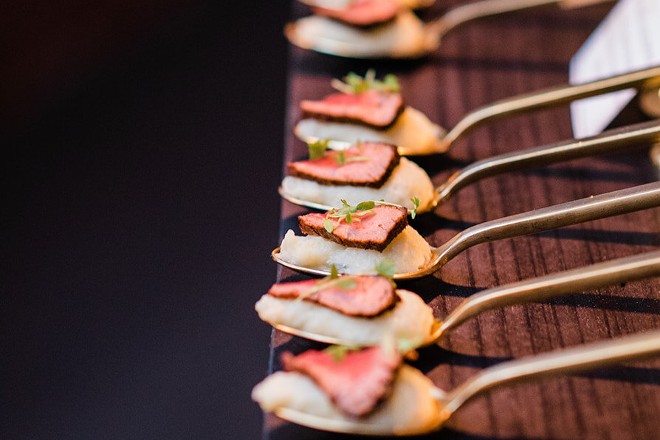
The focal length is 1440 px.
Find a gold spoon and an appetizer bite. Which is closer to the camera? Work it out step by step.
Gold spoon: pixel (433, 32), depth ≈ 54.3 cm
Appetizer bite: pixel (351, 390), depth ≈ 36.6 cm
Depths: 36.6 < 54.3
Answer: appetizer bite
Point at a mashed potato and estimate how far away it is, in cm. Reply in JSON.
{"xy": [384, 419], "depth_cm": 36.4}
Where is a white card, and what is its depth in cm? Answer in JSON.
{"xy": [647, 24], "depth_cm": 46.5}
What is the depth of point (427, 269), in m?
0.41
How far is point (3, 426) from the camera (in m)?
0.70
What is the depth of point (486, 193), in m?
0.46
